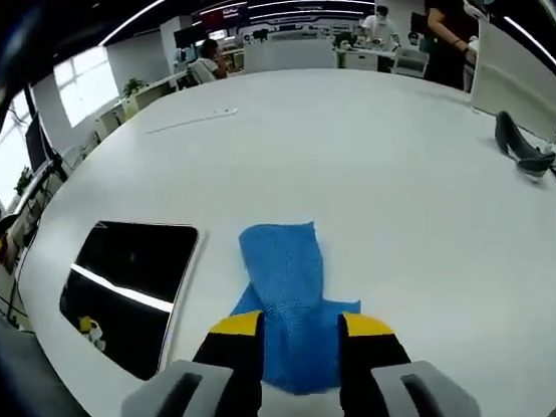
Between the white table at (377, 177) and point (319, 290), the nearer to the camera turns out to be point (319, 290).
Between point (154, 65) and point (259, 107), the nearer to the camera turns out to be point (259, 107).
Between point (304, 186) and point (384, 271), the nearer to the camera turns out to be point (384, 271).
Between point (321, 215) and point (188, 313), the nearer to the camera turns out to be point (188, 313).
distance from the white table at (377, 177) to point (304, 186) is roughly 0.083 m
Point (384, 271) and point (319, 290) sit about 0.055 m from each other.
